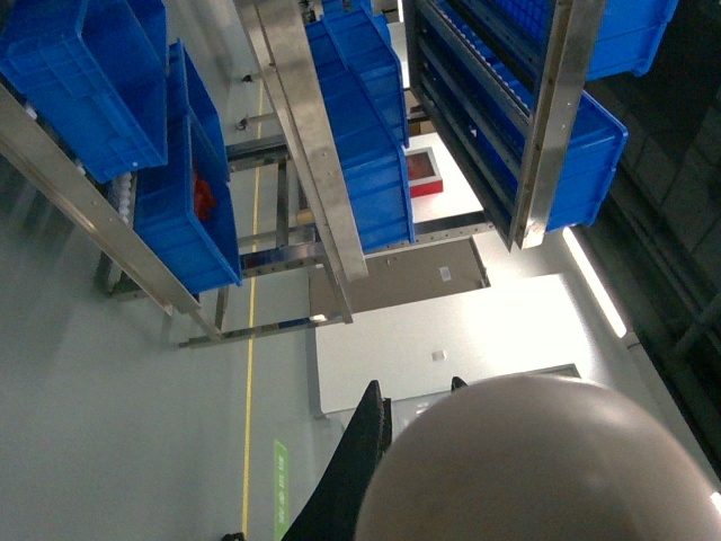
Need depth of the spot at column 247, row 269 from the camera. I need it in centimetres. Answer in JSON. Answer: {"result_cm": 149.5}
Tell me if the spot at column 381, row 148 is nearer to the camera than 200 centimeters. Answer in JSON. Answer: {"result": true}
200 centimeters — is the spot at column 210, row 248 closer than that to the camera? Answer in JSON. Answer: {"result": true}
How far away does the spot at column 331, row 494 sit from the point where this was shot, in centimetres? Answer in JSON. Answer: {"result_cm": 8.0}
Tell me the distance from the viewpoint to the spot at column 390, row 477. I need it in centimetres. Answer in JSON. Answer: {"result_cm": 7.5}
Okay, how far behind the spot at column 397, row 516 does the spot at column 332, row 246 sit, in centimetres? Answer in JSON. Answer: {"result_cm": 118.1}
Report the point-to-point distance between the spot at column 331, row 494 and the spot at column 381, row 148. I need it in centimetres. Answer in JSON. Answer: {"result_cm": 105.8}
